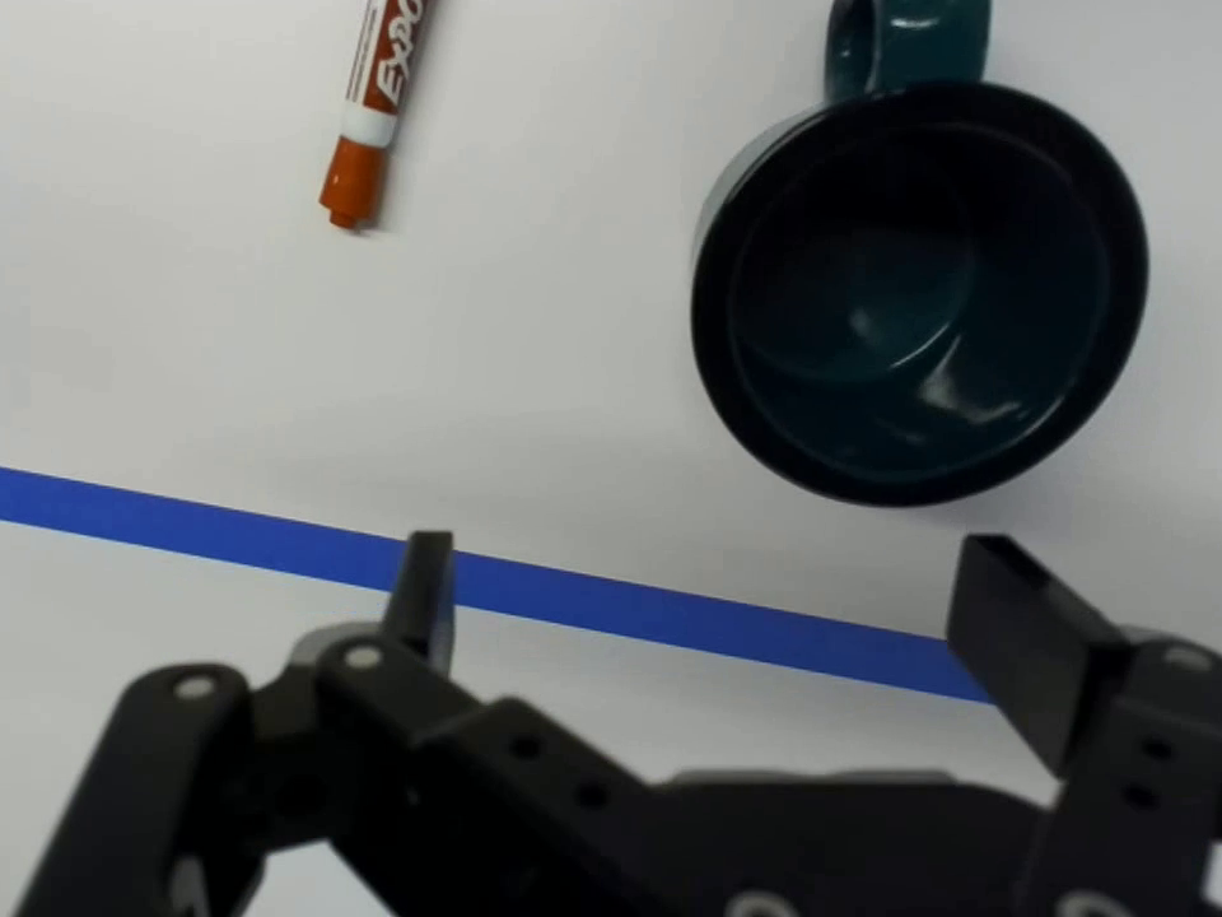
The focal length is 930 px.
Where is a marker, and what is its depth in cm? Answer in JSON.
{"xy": [358, 170], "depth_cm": 29.7}
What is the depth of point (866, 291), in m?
0.290
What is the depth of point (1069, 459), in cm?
32.6
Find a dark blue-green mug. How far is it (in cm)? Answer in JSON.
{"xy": [923, 237], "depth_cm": 28.4}
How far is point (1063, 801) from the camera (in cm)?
8.5
